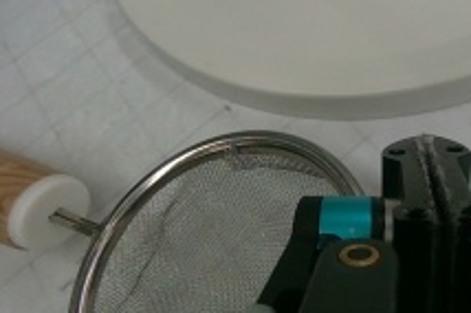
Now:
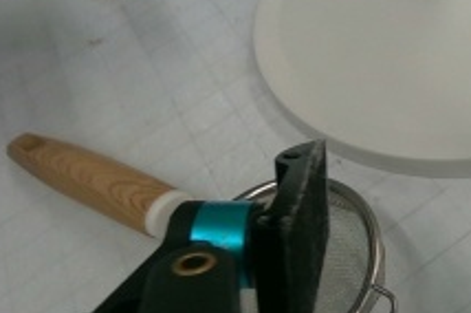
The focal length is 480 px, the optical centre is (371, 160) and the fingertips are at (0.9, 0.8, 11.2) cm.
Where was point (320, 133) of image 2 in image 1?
[201, 73]
